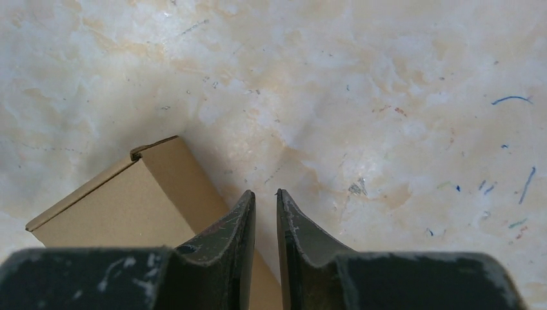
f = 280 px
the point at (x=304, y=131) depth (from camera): 179 millimeters
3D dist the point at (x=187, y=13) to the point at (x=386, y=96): 132 millimeters
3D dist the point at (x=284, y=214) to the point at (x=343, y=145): 87 millimeters
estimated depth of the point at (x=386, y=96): 168 millimeters
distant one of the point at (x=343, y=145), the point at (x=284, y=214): the point at (x=343, y=145)
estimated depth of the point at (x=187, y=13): 171 millimeters
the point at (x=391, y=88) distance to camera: 166 millimeters
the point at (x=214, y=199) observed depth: 190 millimeters
